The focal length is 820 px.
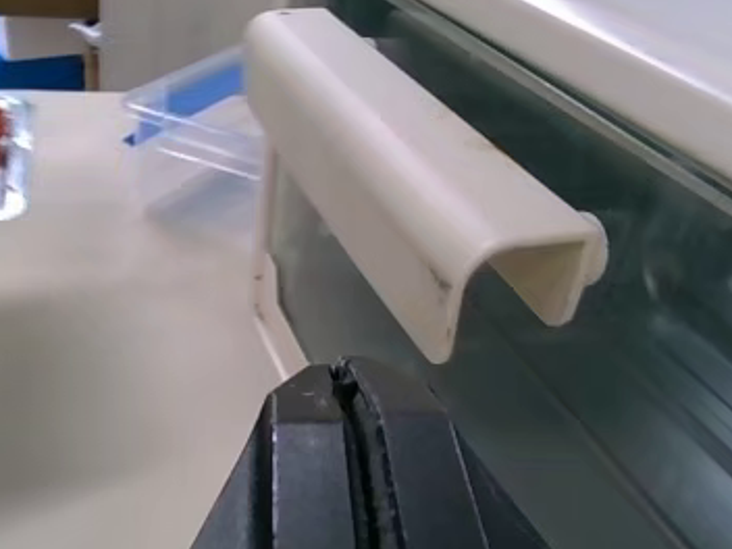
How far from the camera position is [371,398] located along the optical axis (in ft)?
0.263

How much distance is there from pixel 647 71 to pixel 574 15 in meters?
0.028

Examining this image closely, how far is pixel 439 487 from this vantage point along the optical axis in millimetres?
69

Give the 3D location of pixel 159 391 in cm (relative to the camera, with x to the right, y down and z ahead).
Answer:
(-8.8, 5.0, 34.2)

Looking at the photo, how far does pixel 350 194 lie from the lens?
0.170m

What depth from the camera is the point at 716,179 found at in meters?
0.143

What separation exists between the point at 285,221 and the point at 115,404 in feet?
0.339

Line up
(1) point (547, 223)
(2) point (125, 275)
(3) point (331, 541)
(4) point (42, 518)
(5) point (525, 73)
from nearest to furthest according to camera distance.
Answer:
(3) point (331, 541) → (1) point (547, 223) → (5) point (525, 73) → (4) point (42, 518) → (2) point (125, 275)

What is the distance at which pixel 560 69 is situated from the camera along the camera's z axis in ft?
0.566

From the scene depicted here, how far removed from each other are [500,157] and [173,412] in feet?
0.719

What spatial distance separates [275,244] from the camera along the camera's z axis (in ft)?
1.075

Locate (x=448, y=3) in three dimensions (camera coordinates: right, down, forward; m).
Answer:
(0.020, -0.067, 0.209)

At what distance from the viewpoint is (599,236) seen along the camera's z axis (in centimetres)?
13.7

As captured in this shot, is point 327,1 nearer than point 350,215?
No

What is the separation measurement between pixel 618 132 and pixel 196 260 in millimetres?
305

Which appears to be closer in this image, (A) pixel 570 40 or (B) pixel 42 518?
(A) pixel 570 40

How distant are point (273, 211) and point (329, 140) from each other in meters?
0.149

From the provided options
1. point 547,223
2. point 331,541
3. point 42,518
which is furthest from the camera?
point 42,518

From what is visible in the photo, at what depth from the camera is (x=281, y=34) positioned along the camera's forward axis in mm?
214

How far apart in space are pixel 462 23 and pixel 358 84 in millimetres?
37

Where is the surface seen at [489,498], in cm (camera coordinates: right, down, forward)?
(1.0, 1.9, 6.9)

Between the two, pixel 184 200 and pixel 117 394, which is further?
pixel 184 200

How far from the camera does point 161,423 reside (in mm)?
325
